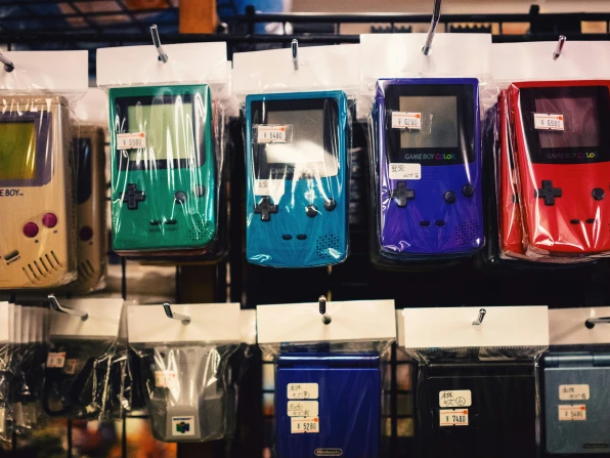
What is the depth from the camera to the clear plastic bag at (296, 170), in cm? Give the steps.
Edges: (294, 44), (294, 268)
Real size across the view ~ 16.6 cm
Apparent size = 268 - 44 = 224 px
Focal length ~ 510 px
Depth = focal length * real size / apparent size = 510 * 16.6 / 224 = 37.8 cm
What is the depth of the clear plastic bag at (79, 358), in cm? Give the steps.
Edges: (83, 298), (83, 418)
Real size across the view ~ 9.7 cm
Apparent size = 418 - 298 = 120 px
Depth = focal length * real size / apparent size = 510 * 9.7 / 120 = 41.2 cm
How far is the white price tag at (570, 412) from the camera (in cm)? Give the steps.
Edges: (558, 413), (586, 412)
Real size across the view ~ 2.1 cm
Apparent size = sqrt((586 - 558)**2 + (413 - 412)**2) = 28 px
Depth = focal length * real size / apparent size = 510 * 2.1 / 28 = 38.2 cm
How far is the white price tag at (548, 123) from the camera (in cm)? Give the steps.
Edges: (533, 121), (563, 122)
Real size across the view ~ 2.2 cm
Apparent size = sqrt((563 - 533)**2 + (122 - 121)**2) = 30 px
Depth = focal length * real size / apparent size = 510 * 2.2 / 30 = 37.4 cm
